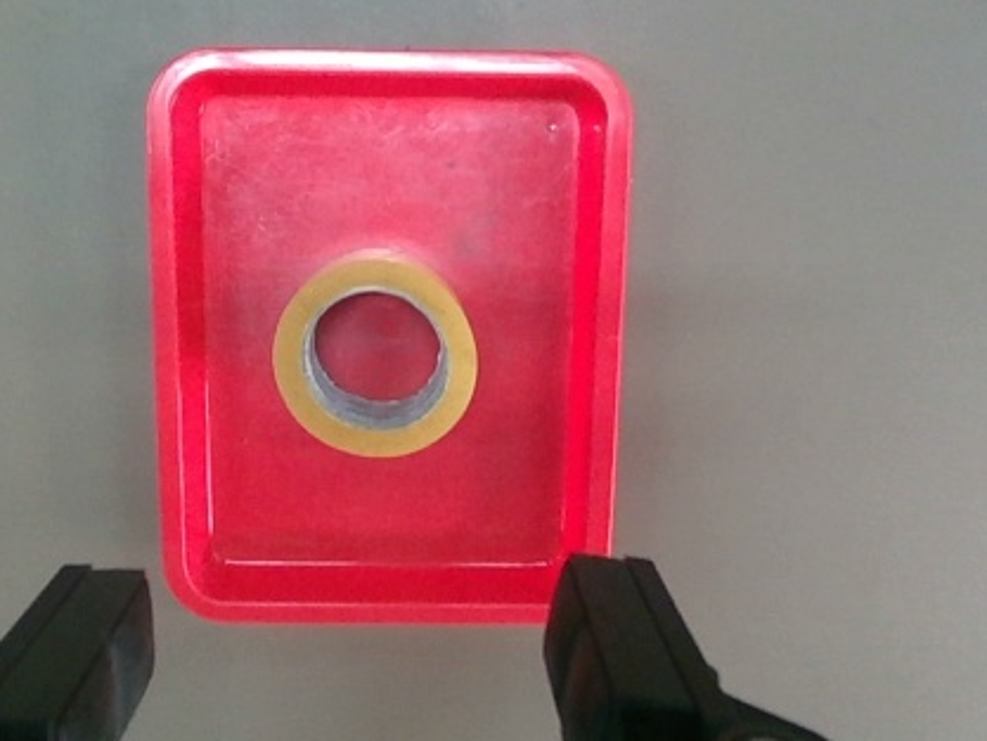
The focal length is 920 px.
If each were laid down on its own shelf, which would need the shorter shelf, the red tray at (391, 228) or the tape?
the tape
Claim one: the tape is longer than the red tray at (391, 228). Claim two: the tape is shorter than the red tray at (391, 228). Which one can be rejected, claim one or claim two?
claim one
